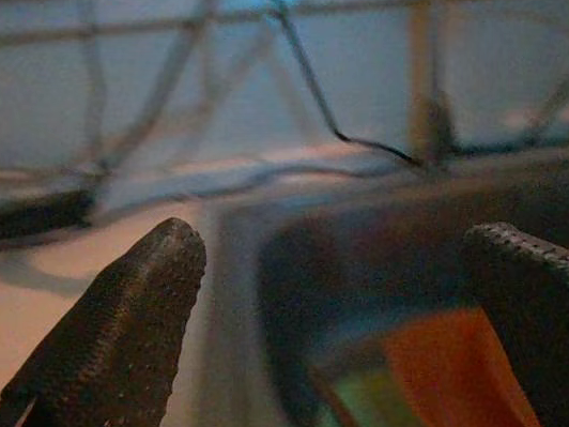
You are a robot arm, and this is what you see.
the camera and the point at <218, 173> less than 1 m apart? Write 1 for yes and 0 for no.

1

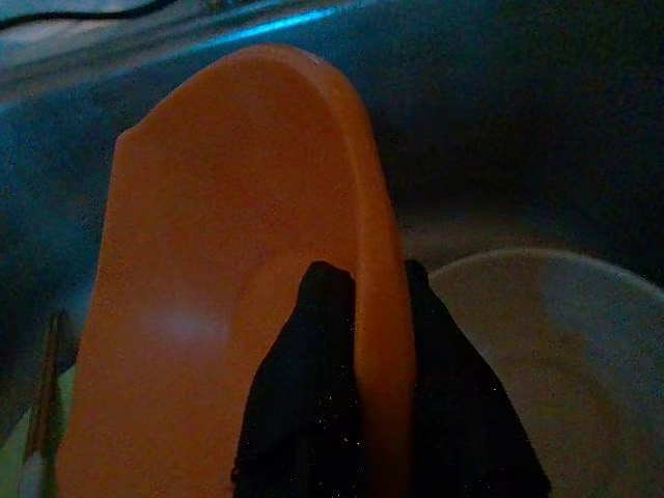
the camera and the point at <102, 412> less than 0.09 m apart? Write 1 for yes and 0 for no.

0

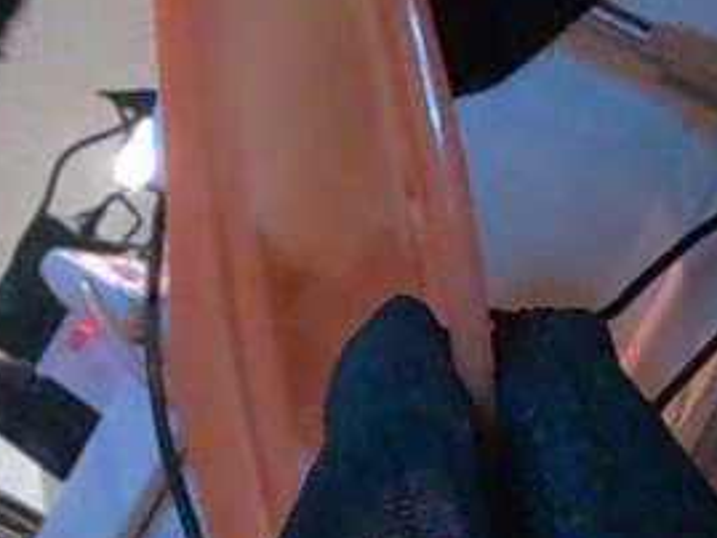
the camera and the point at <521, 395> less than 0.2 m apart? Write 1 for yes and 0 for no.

1

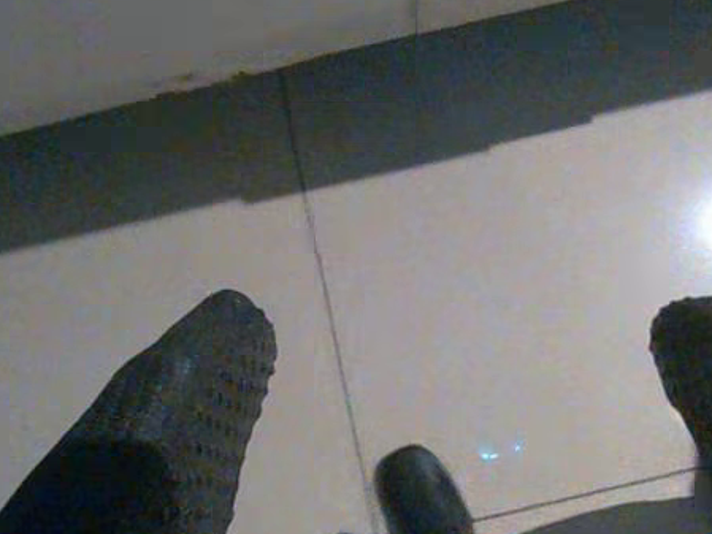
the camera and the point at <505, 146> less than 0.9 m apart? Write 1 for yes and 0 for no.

1

